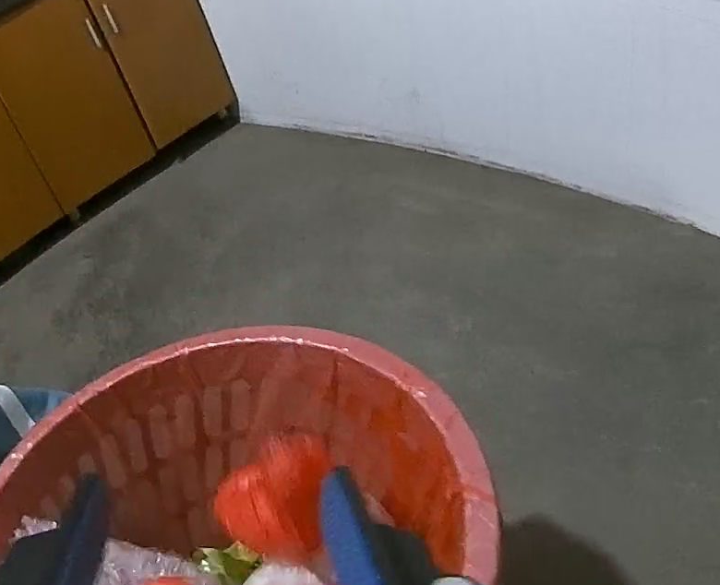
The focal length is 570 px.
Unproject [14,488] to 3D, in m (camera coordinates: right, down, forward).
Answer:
(-0.197, 0.114, 0.272)

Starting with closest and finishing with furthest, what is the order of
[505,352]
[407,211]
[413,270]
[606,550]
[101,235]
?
[606,550]
[505,352]
[413,270]
[407,211]
[101,235]

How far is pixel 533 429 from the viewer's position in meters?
0.82

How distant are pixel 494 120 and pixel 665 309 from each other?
617 mm

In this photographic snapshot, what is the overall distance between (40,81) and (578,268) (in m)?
1.50

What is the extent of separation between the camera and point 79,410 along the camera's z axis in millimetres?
312

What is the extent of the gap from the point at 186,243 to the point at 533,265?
86.8 centimetres

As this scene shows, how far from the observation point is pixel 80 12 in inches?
56.01

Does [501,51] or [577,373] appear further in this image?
[501,51]

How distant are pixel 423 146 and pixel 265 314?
69.6 centimetres

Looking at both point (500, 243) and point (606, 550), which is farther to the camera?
point (500, 243)

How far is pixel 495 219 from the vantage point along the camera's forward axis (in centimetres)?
124.6

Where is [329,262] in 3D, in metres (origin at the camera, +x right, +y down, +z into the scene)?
(-0.067, -0.065, 1.245)

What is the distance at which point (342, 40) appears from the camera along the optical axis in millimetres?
1463

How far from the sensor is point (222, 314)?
1.18 metres

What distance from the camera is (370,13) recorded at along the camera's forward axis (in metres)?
1.34

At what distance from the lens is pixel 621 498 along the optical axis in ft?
2.29
